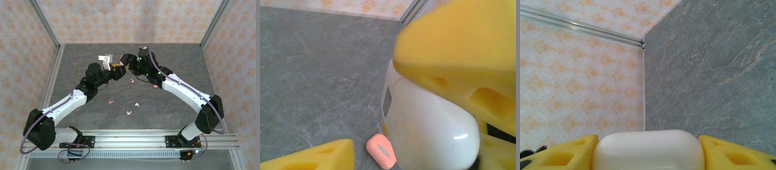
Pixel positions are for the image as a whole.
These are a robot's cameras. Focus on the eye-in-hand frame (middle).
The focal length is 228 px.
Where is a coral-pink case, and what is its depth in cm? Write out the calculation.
Position in the image: (380, 150)
Opposite edges: (371, 137), (393, 164)
Span in the image = √((393 − 371)² + (164 − 137)²) = 35 px
Physical span ≈ 5.9 cm
Distance from the camera = focal length × physical span ÷ span in the image = 228 × 5.9 ÷ 35 = 38.4 cm
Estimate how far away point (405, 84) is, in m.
0.07
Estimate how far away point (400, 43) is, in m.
0.07
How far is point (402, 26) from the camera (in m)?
0.83
